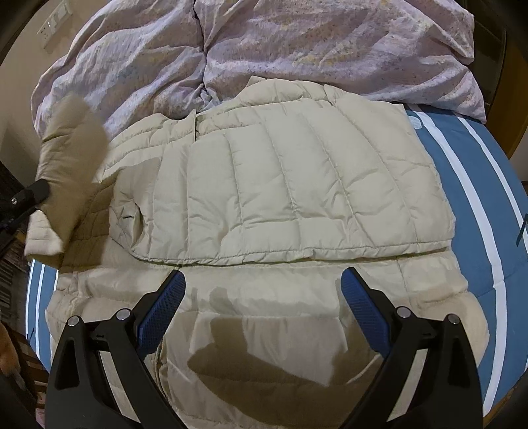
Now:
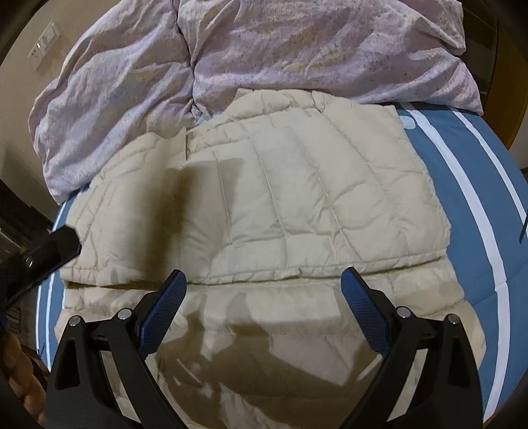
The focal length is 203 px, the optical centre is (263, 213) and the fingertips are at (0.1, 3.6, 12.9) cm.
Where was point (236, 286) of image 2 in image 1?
[247, 267]
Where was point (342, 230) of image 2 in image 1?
[355, 215]
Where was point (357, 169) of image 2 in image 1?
[369, 158]
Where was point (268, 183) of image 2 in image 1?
[281, 166]
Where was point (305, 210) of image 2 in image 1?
[318, 194]
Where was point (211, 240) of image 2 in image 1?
[220, 220]
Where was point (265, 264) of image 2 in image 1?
[277, 245]
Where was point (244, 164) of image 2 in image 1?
[256, 147]
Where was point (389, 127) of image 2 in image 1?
[399, 122]
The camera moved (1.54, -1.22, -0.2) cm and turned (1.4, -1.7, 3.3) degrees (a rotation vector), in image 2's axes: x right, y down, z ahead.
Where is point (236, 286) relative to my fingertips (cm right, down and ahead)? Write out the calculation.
In image 1: (247, 267)
Lens distortion: small
Without the rotation = (247, 267) rotated by (-1.4, 1.7, -3.3) degrees = (256, 273)
Disparity in x = 256 - 236 = 20 px
Pixels from centre = 256 - 263 = -7 px
Depth = (focal length * move right - pixels from centre * move ahead) / disparity = (203 * 1.54 - (-7) * (-0.2)) / 20 = (312.62 - 1.4) / 20 = 311.22 / 20 = 15.6 cm
Right of the camera: about -2.2 cm
Down from the camera: about 5.9 cm
Offset = (right, down, depth) - fingertips = (-2.2, 5.9, 15.6) - (0.1, 3.6, 12.9) = (-2.3, 2.3, 2.7) cm
Between the fingers? no
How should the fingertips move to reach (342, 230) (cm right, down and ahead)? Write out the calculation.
In image 1: (355, 215)
Lens distortion: too large to triangulate
Depth by eye: about 14.4 cm
Right of the camera: about 5.9 cm
Down from the camera: about 1.2 cm
Offset = (right, down, depth) - fingertips = (5.9, 1.2, 14.4) - (0.1, 3.6, 12.9) = (5.8, -2.4, 1.5) cm
Between the fingers? no
